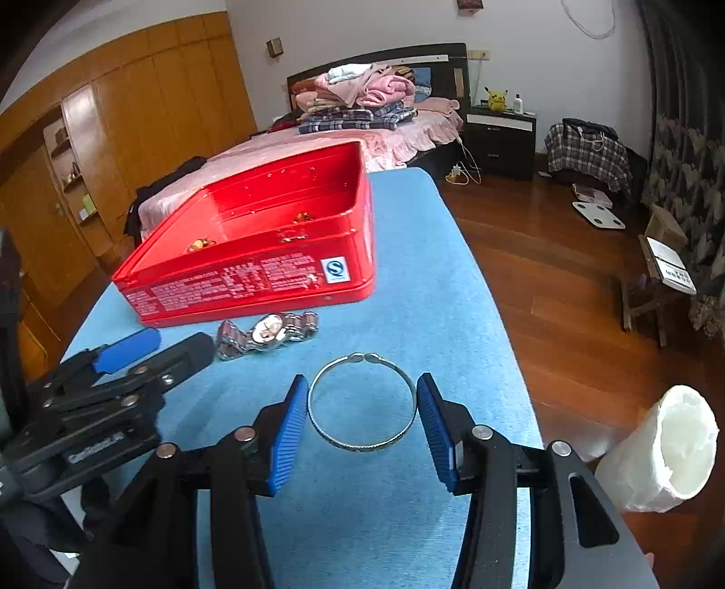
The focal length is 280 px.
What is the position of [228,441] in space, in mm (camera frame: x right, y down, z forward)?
(-40, 39, 69)

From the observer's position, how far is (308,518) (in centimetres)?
10.2

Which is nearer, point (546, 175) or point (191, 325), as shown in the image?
point (191, 325)

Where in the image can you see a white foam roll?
[665,453]

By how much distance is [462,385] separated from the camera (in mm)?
139

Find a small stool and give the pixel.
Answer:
(653,290)

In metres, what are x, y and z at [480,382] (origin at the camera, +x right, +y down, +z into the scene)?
(0.064, 0.040, 0.138)

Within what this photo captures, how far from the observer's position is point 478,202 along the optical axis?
1364 millimetres

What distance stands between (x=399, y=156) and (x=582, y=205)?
1.144m

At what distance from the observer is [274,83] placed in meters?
2.377

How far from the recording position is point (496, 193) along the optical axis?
142.9cm

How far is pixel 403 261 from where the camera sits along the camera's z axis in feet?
0.744

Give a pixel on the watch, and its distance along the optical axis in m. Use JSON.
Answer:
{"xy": [267, 332], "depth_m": 0.179}

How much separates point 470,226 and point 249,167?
0.994 meters

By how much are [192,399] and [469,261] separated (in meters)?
0.236

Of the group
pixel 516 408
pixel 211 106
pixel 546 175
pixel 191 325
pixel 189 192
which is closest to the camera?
pixel 516 408

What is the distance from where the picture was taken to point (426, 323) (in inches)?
6.88

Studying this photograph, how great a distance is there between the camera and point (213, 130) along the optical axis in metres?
2.535

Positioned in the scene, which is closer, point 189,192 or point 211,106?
point 189,192

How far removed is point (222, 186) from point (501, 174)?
1.858 meters

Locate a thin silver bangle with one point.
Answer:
(362, 448)
